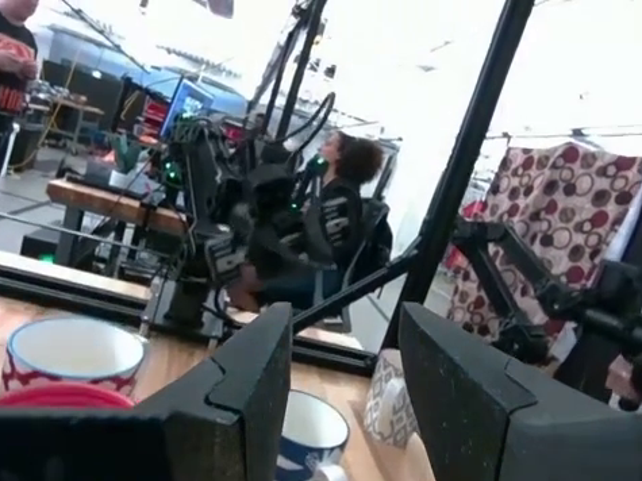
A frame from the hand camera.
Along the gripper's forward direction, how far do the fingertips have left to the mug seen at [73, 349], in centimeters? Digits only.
15.4

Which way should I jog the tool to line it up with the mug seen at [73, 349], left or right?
left

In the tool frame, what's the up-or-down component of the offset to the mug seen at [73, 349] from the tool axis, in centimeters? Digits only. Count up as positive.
-10.9

